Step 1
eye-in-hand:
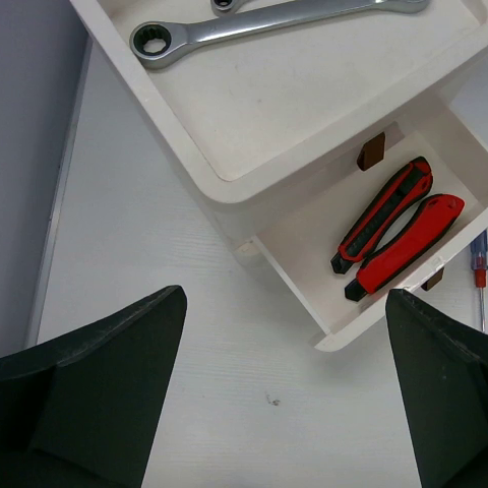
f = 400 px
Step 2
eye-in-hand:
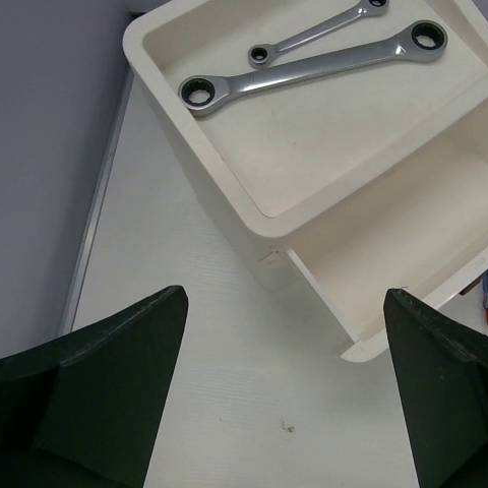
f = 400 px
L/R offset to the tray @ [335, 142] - Right: 3 cm.
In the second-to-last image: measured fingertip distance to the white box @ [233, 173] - 15 cm.
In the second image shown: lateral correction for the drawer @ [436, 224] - Right.
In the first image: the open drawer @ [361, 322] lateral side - Right.
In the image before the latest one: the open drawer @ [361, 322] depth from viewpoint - 35 cm.
